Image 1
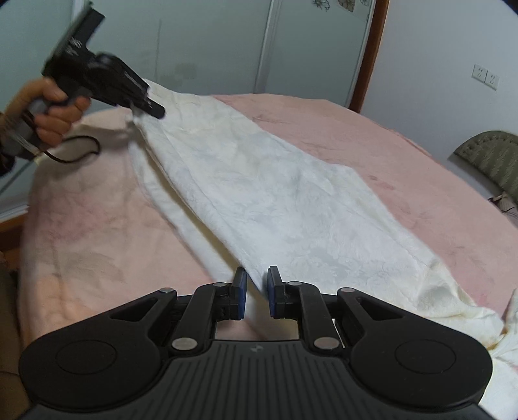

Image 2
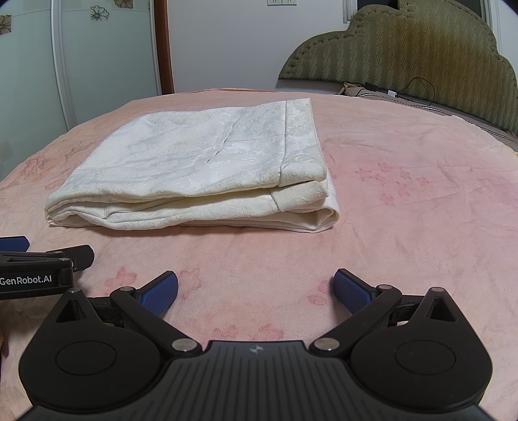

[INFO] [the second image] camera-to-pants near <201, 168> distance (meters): 0.19
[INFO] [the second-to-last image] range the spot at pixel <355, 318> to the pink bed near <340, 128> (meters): 0.55
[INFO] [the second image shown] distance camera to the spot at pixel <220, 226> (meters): 0.18
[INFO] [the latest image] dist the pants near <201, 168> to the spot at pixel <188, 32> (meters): 1.56
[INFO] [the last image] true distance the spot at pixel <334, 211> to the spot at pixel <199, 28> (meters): 1.59
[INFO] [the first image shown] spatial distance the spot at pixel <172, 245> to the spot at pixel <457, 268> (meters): 0.34
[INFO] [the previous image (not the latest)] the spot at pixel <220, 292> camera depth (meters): 0.10
